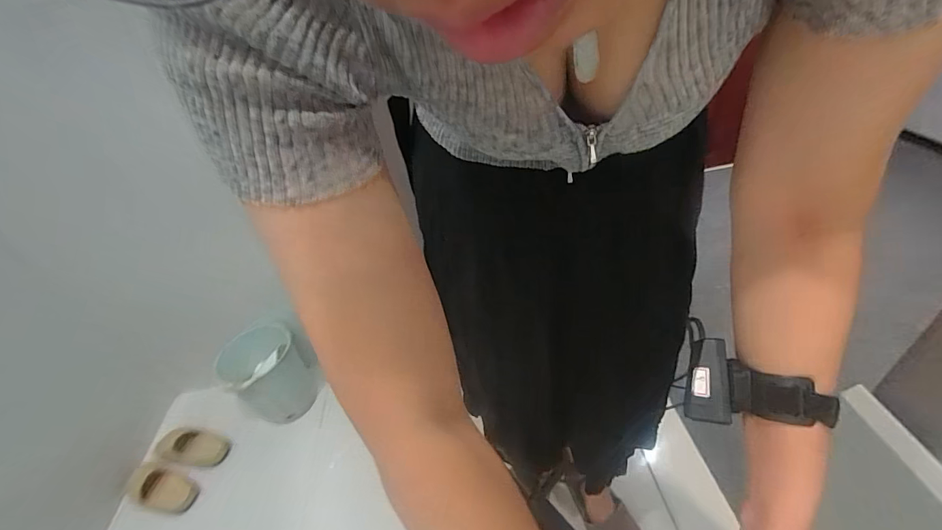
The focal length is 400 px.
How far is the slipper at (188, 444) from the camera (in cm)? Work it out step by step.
Edges: (157, 442), (229, 452)
Physical size parallel to the image plane ≈ 22.7 cm
Size in pixels = √((229 − 157)² + (452 − 442)²) = 73 px
Depth = focal length × physical size / size in pixels = 400 × 22.7 / 73 = 124.4 cm
